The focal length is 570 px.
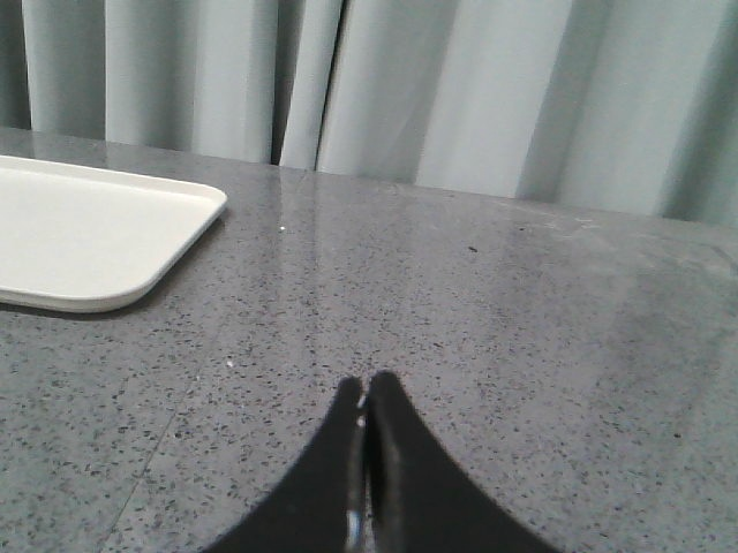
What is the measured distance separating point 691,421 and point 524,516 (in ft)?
0.43

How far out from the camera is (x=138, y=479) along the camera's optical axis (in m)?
0.21

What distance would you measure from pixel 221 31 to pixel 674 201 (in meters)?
0.54

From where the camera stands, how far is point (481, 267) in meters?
0.45

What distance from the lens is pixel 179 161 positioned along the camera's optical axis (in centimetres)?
60.8

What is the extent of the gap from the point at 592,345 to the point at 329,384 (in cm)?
17.6

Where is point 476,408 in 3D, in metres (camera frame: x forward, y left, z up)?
(0.276, -0.054, -0.071)

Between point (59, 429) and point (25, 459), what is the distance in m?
0.02

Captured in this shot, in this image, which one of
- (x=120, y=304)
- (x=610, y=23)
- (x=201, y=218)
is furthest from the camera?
(x=610, y=23)

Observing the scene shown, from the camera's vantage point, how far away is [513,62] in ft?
1.98

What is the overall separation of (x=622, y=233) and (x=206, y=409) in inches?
18.99

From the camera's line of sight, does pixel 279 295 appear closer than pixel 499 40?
Yes

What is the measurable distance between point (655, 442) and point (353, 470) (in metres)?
0.24

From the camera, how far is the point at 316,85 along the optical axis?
24.37 inches

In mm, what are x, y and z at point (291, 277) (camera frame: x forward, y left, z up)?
(385, 50, -9)

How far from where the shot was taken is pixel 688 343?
374 millimetres

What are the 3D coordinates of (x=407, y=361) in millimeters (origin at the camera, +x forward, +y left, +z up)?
(308, -23, -53)

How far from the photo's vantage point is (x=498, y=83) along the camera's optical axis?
613 mm

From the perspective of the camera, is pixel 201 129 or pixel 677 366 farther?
pixel 201 129

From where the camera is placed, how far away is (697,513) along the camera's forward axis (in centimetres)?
23.2

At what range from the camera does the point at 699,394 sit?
317mm

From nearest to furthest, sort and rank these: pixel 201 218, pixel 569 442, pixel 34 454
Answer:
pixel 34 454 → pixel 569 442 → pixel 201 218

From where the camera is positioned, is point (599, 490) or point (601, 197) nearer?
point (599, 490)
